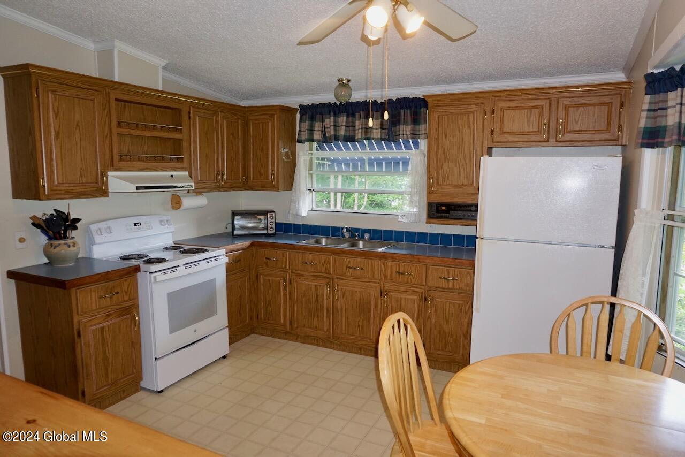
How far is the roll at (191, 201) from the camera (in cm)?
428.2
